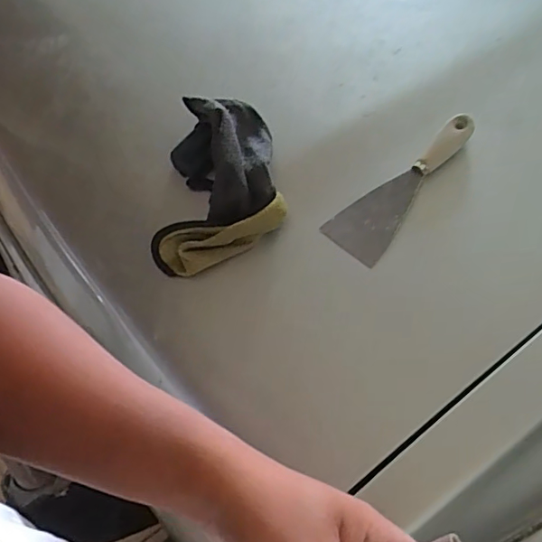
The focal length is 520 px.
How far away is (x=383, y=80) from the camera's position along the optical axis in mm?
624

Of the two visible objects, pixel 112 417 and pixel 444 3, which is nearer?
pixel 112 417

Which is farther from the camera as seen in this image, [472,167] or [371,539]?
[472,167]

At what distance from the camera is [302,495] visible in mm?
277

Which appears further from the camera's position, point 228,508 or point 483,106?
point 483,106

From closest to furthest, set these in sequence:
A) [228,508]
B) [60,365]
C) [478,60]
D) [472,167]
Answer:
1. [228,508]
2. [60,365]
3. [472,167]
4. [478,60]

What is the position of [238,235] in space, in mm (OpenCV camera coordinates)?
(-34, -37, 544)

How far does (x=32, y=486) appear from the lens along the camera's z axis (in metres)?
0.745

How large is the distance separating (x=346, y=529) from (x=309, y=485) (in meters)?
0.029

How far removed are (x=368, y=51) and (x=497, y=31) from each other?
0.541 feet

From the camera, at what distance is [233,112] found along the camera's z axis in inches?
23.21

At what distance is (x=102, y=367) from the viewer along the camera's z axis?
12.36 inches

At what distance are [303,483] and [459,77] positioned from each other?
51.5 cm

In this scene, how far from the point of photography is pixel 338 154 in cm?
60.1

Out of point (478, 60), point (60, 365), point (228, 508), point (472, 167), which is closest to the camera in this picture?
point (228, 508)

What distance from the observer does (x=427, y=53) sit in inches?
24.86

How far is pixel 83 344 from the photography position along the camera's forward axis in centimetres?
32.4

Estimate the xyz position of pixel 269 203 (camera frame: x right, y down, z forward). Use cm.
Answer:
(-0.1, -6.9, 53.8)

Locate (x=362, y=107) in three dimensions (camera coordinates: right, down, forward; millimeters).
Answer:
(109, -194, 622)

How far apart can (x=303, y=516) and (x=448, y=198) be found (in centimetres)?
37.0

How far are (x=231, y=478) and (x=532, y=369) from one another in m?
0.307

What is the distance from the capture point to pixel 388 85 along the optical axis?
0.626m

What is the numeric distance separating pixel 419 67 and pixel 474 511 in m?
0.485
